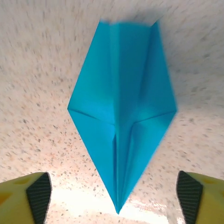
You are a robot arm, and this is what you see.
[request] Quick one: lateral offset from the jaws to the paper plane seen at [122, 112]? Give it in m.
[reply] right 0.009
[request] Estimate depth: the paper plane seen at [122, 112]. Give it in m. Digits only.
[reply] 0.177
